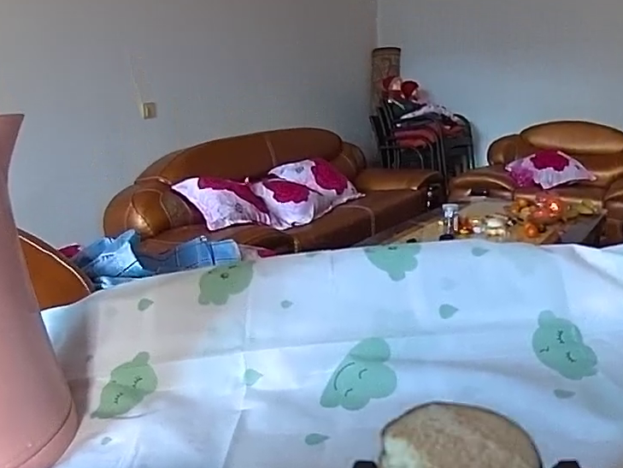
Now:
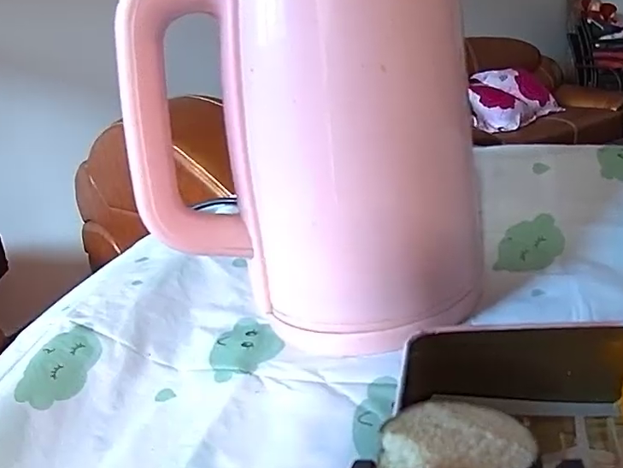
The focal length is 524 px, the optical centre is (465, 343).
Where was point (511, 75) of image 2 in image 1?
[308, 166]
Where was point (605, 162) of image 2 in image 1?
[205, 287]
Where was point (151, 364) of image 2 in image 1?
out of view
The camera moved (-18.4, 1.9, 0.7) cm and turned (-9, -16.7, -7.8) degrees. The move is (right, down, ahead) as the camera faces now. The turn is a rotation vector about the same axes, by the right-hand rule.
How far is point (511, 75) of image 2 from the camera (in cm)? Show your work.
Match in image 1: (308, 166)
Lens distortion: too large to triangulate
Depth ≈ 279.0 cm
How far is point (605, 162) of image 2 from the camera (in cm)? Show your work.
Match in image 1: (205, 287)
Lens distortion: too large to triangulate
Depth ≈ 38.2 cm
